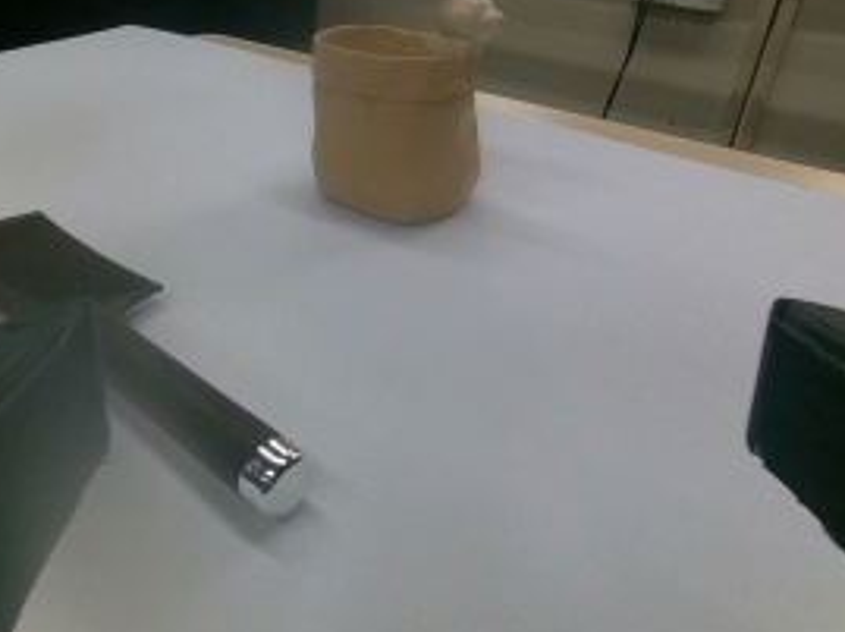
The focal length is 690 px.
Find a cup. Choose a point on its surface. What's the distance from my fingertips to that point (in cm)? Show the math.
Where the fingertips would meet: at (417, 315), depth ≈ 11.2 cm
Cup: at (397, 121), depth ≈ 30.2 cm
Ahead = object depth − fingertip depth = 30.2 − 11.2 = 19.0 cm
Right of the fingertips ≈ 0.6 cm
Down from the fingertips ≈ -7.5 cm
Straight-line distance = √(ahead² + right² + down²) = √(19.0² + 0.6² + (-7.5)²) = 20.4 cm
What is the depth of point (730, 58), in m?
1.32
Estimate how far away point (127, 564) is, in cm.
17.0
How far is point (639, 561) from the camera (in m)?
0.17
